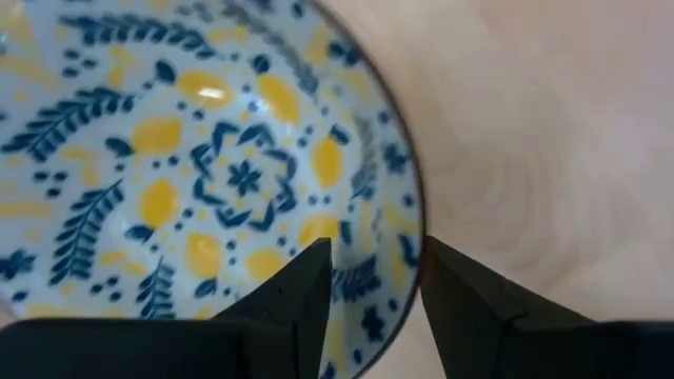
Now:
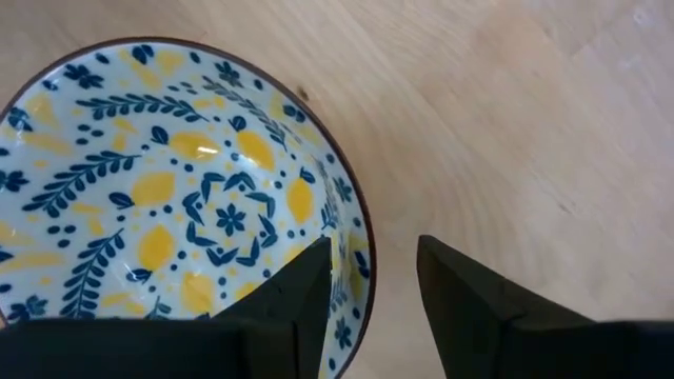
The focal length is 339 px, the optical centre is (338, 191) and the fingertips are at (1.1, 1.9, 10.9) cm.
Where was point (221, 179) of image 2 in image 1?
[236, 131]
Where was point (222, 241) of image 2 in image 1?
[233, 202]
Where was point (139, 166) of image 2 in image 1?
[140, 109]
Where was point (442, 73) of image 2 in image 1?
out of view
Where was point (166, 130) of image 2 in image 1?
[173, 66]
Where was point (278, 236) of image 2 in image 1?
[297, 201]
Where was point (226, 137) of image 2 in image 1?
[245, 81]
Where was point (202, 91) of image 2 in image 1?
[220, 17]
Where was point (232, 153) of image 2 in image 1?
[250, 100]
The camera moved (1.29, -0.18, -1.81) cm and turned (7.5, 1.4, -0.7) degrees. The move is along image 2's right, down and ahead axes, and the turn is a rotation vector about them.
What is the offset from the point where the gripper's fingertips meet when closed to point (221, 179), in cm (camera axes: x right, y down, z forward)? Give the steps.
Same point in image 1: (236, 131)
Lens distortion: small
Corrected for the turn = (236, 131) rotated by (-7.5, -1.4, 0.7) degrees = (229, 174)
Shift in x = 229 - 221 = 8 px, too small to triangulate
Depth ≈ 14.2 cm
Right of the camera = (x - centre x) · depth / focal length = (221 - 338) · 14.2 / 339 = -4.9 cm
Down from the camera = (y - centre y) · depth / focal length = (179 - 191) · 14.2 / 339 = -0.5 cm
Offset = (right, down, depth) - fingertips = (-4.9, -0.5, 14.2) - (1.1, 1.9, 10.9) = (-6.0, -2.4, 3.3) cm
Between the fingers? no
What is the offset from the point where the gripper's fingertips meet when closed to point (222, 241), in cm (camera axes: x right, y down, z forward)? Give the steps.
Same point in image 1: (233, 202)
Lens distortion: small
Corrected for the turn = (233, 202) rotated by (-7.5, -1.4, 0.7) degrees = (222, 246)
Shift in y = 246 - 241 = 5 px, too small to triangulate
Depth ≈ 14.7 cm
Right of the camera = (x - centre x) · depth / focal length = (222 - 338) · 14.7 / 339 = -5.0 cm
Down from the camera = (y - centre y) · depth / focal length = (241 - 191) · 14.7 / 339 = 2.2 cm
Offset = (right, down, depth) - fingertips = (-5.0, 2.2, 14.7) - (1.1, 1.9, 10.9) = (-6.1, 0.3, 3.8) cm
Between the fingers? no
